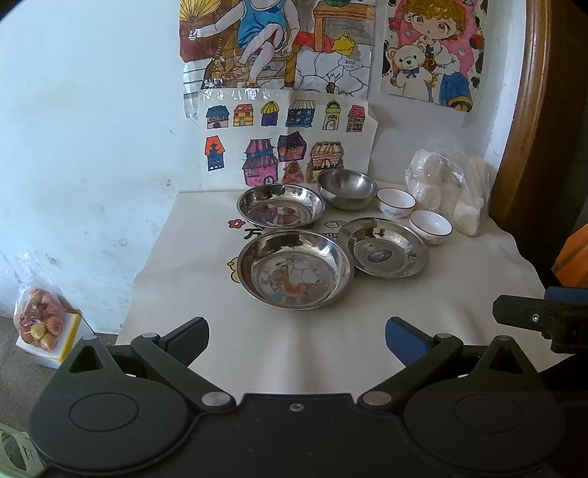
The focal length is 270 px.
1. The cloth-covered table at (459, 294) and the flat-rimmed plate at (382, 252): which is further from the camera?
the flat-rimmed plate
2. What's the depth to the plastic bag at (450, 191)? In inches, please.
around 20.5 inches
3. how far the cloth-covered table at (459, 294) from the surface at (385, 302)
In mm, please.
around 139 millimetres
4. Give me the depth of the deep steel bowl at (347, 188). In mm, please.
around 580 millimetres
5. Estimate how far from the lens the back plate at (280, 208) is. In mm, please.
around 552 millimetres
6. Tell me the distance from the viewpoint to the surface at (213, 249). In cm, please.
around 46.1 centimetres
